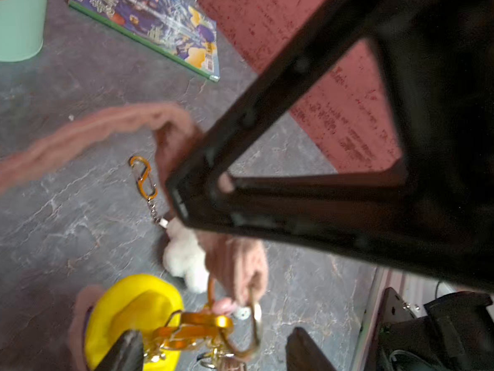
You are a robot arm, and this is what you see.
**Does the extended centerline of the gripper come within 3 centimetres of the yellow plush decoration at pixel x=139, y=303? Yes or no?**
no

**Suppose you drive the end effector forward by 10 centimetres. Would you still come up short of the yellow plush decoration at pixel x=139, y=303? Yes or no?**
no

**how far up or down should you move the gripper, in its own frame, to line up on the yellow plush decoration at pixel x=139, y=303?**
down 3.6 centimetres

